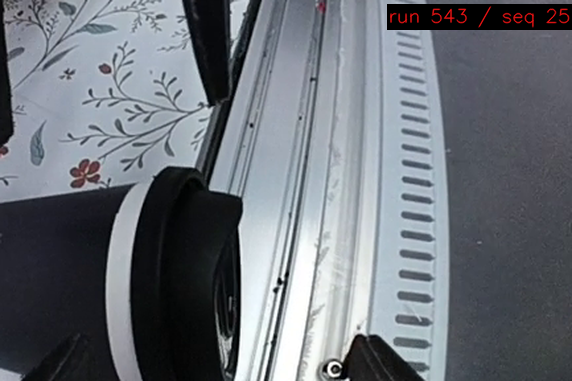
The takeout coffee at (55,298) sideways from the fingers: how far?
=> left by 5.0 centimeters
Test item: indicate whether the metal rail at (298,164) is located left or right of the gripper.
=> right
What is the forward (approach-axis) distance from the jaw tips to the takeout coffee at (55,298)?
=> 2.7 centimeters
